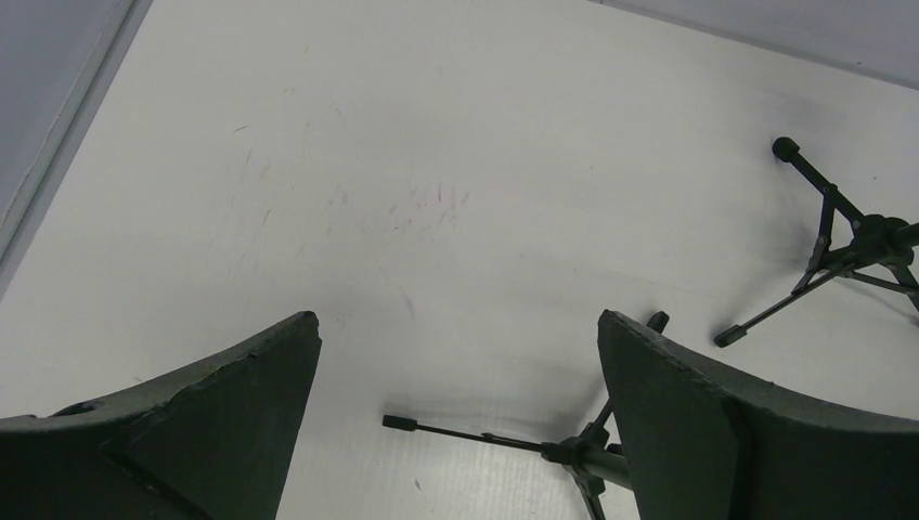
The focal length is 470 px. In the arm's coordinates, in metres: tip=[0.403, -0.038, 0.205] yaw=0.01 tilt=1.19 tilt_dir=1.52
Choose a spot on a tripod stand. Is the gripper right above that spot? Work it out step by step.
Tripod stand: pixel (885, 238)
Spot straight below the gripper: (428, 374)
Offset right in the image ≈ 0.300 m
Offset up in the image ≈ 0.085 m
Image right, in the arm's axes = (cos(yaw), sin(yaw)) = (cos(0.01), sin(0.01)) = (1.000, 0.010)
Image up, in the arm's axes = (-sin(yaw), cos(yaw)) = (-0.010, 1.000)
Move = offset right × image right + offset up × image up = 0.300 × (1.000, 0.010) + 0.085 × (-0.010, 1.000) = (0.299, 0.088) m
Goal = tip + move = (0.403, -0.038) + (0.299, 0.088) = (0.702, 0.050) m
Length of the move = √(0.299² + 0.088²) = 0.312 m
Lined up (within 0.02 m)? 0.312 ≥ 0.02, so no
